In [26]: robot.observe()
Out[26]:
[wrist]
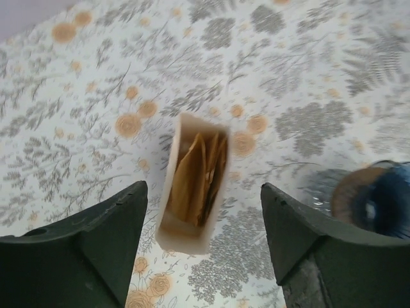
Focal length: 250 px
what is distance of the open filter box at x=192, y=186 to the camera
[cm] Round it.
28

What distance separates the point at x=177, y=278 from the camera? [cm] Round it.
35

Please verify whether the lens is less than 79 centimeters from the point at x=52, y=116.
Yes

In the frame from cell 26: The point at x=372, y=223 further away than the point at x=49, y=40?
No

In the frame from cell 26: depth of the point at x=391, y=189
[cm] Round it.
28

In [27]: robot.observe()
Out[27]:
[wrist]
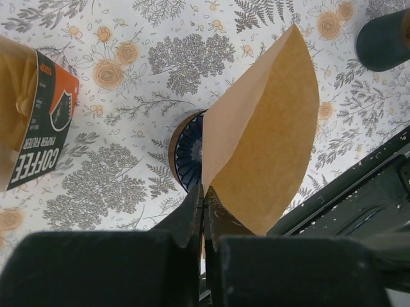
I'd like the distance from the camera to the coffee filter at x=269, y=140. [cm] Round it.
15

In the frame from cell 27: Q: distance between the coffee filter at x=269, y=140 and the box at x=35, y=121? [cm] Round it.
22

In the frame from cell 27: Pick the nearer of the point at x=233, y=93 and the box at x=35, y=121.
point at x=233, y=93

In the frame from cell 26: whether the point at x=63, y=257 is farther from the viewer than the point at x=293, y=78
No

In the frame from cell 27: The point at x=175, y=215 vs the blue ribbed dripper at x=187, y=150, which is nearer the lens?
point at x=175, y=215

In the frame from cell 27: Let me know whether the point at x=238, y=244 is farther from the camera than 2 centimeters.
Yes

